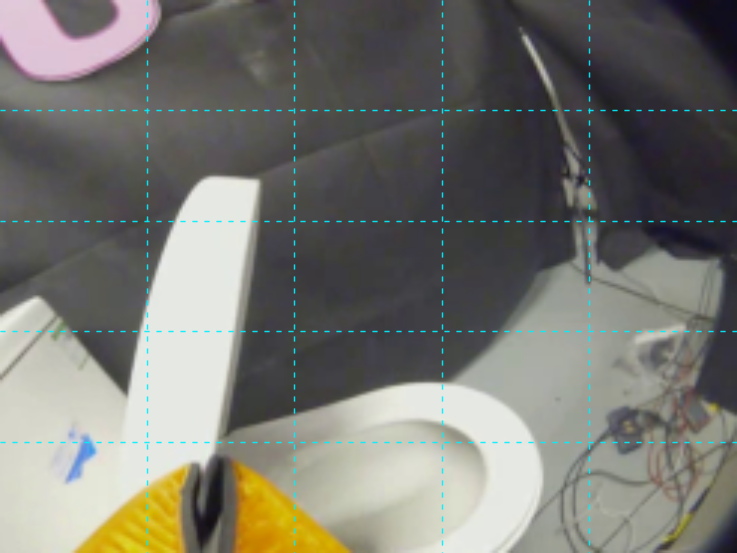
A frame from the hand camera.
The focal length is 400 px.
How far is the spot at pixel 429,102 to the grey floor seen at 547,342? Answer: That's roughly 0.685 metres.
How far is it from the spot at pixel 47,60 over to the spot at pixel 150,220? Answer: About 0.373 metres.
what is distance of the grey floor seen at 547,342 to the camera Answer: The grey floor seen at 547,342 sits about 0.967 metres away.
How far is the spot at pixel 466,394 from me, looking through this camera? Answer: Maybe 0.409 metres.
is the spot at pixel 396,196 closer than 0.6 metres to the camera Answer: no
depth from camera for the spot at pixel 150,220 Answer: It's roughly 0.553 metres from the lens.
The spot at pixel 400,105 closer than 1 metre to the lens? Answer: yes
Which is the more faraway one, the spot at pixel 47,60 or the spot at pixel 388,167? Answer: The spot at pixel 388,167 is further away.
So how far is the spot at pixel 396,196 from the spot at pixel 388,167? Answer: My estimate is 0.061 metres.
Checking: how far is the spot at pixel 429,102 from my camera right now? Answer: I'd say 0.734 metres.
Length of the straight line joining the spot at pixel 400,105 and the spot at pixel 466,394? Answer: Just about 0.578 metres.
